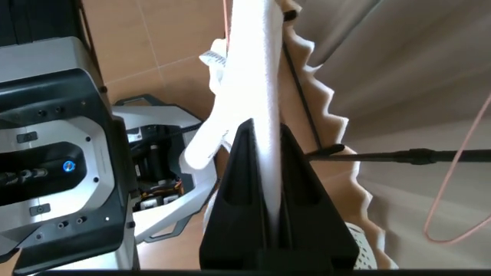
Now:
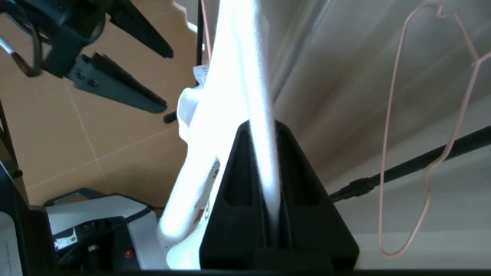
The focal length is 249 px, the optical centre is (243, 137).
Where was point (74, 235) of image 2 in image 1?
[139, 134]
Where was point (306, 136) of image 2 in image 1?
[374, 80]
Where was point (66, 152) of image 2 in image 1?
[133, 56]
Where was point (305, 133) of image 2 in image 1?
[374, 77]
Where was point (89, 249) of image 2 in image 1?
[151, 147]
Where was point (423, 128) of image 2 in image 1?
out of view
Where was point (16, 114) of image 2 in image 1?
[90, 12]
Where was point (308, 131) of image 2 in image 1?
[378, 75]
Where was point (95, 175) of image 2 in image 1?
[157, 83]
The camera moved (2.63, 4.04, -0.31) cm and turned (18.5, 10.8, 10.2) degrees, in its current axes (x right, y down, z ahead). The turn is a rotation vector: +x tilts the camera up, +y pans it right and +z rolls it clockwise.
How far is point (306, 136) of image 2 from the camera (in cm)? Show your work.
Match in image 1: (374, 80)
Lens distortion: small
With the camera's turn undone = (374, 80) rotated by (-18.5, -10.8, -10.2) degrees = (312, 146)
Shift in y = 146 - 136 = 10 px
Pixels from centre = 146 - 137 = 9 px
Depth = (focal length * move down - pixels from centre * move ahead) / shift = (249 * 4.04 - 9 * (-0.31)) / 10 = (1005.96 - (-2.79)) / 10 = 1008.75 / 10 = 100.9 cm
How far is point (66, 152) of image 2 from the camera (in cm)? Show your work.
Match in image 1: (133, 56)
Lens distortion: small
With the camera's turn undone = (133, 56) rotated by (-18.5, -10.8, -10.2) degrees = (70, 161)
Shift in y = 161 - 152 = 9 px, too small to triangulate
Depth by eye: about 113.9 cm
